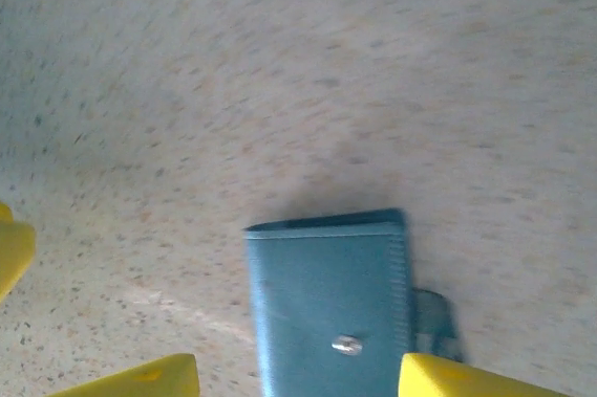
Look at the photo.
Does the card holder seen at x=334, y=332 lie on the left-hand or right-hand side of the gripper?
Right
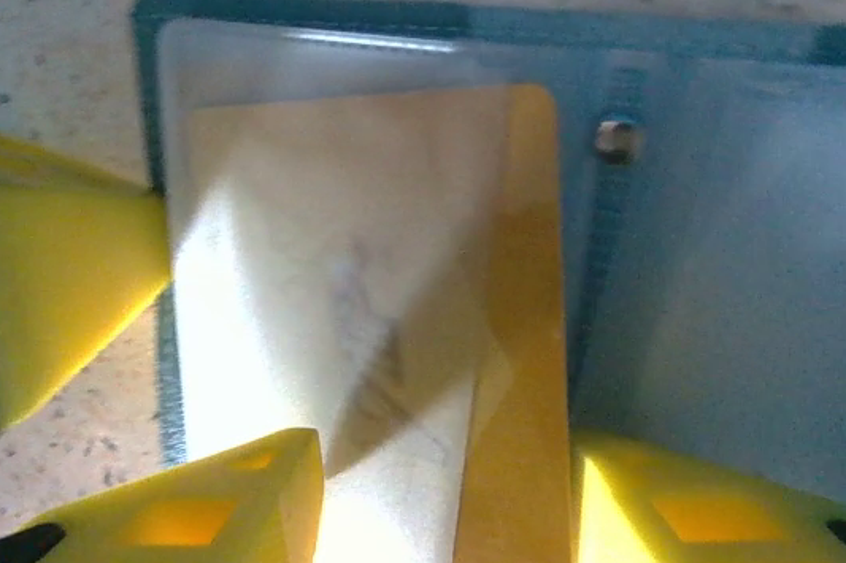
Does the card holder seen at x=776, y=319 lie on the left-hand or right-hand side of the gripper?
Right
